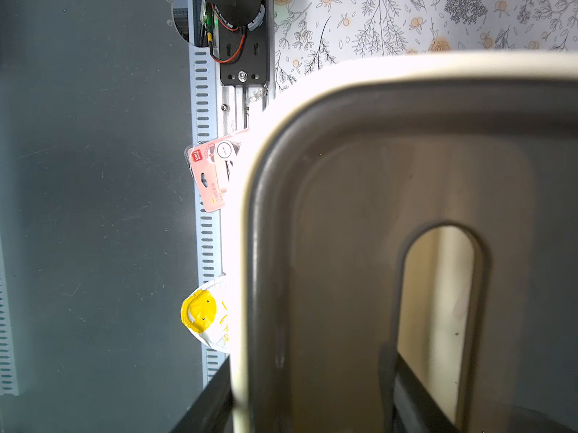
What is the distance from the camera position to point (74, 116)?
41.6cm

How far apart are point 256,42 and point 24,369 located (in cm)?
64.3

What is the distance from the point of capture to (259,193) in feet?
0.21

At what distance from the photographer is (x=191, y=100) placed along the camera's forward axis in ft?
1.28

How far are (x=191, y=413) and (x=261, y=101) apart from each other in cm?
37.5

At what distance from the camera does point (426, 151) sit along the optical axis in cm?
5.9

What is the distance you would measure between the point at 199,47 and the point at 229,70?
0.205 ft

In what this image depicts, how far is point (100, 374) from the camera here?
0.45m

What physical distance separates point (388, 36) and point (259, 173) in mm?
397

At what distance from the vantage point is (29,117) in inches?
16.75

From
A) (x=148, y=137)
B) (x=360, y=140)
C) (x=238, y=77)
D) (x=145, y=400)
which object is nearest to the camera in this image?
(x=360, y=140)

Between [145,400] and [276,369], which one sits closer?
[276,369]

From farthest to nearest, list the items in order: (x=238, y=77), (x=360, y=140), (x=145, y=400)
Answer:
(x=145, y=400) → (x=238, y=77) → (x=360, y=140)

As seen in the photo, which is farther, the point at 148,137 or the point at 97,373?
the point at 97,373

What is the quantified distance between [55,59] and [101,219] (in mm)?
238

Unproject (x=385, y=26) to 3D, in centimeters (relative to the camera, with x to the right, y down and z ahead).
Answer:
(14.1, -25.8, 34.3)

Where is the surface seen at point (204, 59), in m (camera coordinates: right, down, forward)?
(-0.124, -0.220, 0.380)

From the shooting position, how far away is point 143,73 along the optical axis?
0.40 m

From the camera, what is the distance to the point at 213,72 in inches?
14.97

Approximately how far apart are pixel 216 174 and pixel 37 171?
305 millimetres

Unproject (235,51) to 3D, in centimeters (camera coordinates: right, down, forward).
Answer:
(-7.5, -22.3, 36.2)

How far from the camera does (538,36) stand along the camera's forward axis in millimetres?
315

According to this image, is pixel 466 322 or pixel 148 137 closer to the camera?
pixel 466 322
